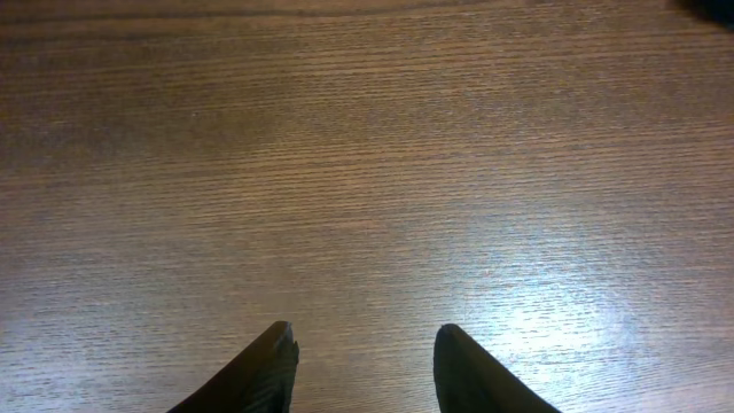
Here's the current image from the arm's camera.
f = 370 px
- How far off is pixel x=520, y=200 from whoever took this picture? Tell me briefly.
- It's roughly 19.8 centimetres from the lens.
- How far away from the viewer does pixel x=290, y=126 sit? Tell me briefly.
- Approximately 18.8 centimetres.
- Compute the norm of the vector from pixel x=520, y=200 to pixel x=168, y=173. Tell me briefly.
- About 18.4 centimetres.
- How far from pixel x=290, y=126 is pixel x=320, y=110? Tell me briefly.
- Estimated: 1.7 centimetres.
